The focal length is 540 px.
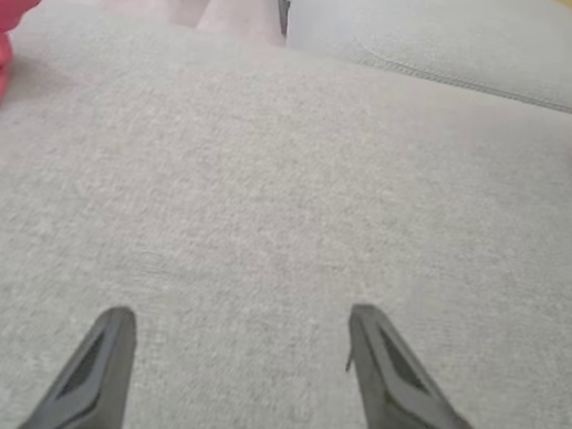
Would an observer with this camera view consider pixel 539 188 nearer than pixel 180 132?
No

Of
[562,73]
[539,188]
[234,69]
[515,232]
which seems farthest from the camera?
[562,73]

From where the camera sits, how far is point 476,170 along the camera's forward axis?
29.0 centimetres

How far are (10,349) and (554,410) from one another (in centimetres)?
17.0

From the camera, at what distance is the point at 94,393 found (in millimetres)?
76

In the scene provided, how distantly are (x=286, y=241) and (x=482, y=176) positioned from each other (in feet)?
0.431

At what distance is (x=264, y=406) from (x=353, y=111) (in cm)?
21.0

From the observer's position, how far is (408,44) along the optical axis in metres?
0.667

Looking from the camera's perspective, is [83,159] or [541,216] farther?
[541,216]

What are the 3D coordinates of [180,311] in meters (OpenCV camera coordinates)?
(-0.033, 0.031, 0.169)

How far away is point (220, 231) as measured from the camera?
20.3cm

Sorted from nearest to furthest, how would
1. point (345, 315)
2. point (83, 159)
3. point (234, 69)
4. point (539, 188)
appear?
point (345, 315) < point (83, 159) < point (539, 188) < point (234, 69)

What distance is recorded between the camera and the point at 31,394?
0.446 feet

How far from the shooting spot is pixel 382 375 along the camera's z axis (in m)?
0.086

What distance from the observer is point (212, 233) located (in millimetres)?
201

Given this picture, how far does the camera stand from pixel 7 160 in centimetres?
20.8

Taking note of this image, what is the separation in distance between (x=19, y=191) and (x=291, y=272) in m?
0.105

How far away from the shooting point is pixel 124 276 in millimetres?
174

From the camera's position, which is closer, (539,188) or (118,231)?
(118,231)

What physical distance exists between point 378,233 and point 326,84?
15.9 centimetres

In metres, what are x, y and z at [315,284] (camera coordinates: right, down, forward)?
(0.011, 0.025, 0.192)

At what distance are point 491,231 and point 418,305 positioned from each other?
7.0 centimetres

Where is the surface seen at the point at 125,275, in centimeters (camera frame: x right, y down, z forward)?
(-5.3, 2.0, 17.5)
